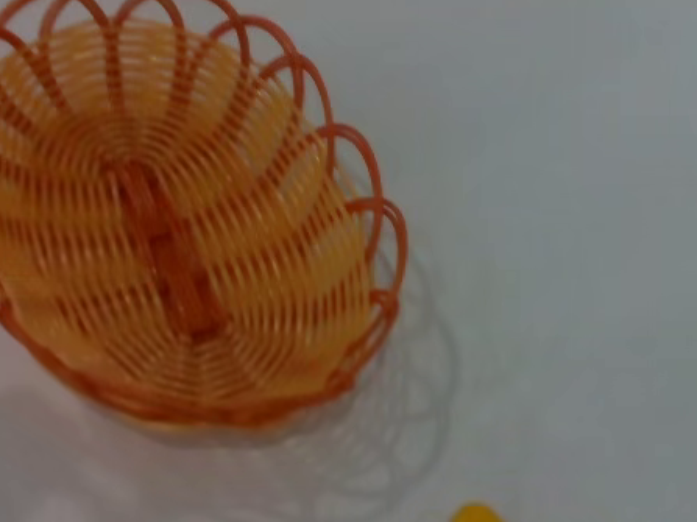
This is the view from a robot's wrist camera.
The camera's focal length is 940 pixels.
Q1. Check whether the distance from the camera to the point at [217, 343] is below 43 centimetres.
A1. yep

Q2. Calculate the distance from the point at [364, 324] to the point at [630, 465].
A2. Straight line: 9.3 centimetres.

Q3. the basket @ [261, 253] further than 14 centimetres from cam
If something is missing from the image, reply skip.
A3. yep

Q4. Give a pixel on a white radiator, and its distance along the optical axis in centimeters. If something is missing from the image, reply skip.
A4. skip

